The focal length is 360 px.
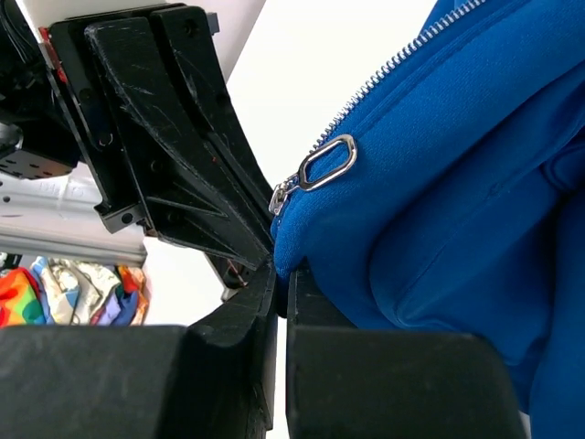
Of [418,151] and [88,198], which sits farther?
[88,198]

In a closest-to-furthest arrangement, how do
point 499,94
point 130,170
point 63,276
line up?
point 499,94 → point 130,170 → point 63,276

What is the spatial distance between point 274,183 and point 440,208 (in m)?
0.416

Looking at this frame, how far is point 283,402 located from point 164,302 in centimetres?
71.1

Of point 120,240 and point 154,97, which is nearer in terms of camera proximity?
point 154,97

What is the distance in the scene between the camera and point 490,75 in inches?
4.00

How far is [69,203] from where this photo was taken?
0.427m

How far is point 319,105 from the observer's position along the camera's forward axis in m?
0.499

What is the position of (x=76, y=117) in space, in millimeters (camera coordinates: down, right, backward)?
(-44, -100, -158)

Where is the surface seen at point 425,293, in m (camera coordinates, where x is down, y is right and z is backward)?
(0.033, 0.053, -0.152)

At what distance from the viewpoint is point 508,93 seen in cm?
10.5

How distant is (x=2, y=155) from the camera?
229 mm

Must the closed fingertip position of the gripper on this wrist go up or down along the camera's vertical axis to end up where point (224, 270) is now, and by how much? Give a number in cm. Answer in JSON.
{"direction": "down", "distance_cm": 6.7}

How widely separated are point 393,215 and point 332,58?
1.422 ft

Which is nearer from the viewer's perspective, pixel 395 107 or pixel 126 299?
pixel 395 107

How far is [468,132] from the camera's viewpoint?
0.361ft

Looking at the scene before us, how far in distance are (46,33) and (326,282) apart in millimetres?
145

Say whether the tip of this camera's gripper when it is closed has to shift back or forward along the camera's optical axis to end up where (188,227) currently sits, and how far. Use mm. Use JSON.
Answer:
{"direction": "forward", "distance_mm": 36}

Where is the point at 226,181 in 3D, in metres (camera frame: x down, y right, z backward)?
(-0.015, -0.032, -0.154)

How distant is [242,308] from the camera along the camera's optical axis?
0.289 feet

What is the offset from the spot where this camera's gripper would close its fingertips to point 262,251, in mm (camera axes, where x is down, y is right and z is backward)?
(-4, -10, -6)

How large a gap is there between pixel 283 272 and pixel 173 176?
91 millimetres

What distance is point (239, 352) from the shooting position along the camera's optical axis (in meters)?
0.042

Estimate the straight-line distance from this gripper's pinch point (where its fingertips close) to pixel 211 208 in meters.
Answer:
0.045

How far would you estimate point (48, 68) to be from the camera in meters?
0.147

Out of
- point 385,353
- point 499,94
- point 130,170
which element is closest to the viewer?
point 385,353
